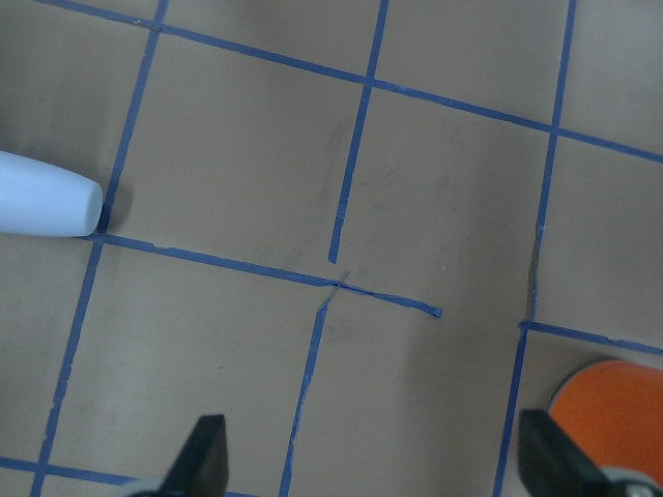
Depth of the point at (64, 437) from the viewer?

0.483 metres

Say the depth of the point at (3, 41).

0.500 metres

How far is the point at (416, 116) from where the picture was taken?

0.558 metres

Which is farther away in this picture, the point at (592, 476) or the point at (117, 135)?

the point at (117, 135)

Depth estimate for the point at (181, 206), please.

0.514 metres

Estimate how far from the lens the point at (20, 329) is.

0.485 metres

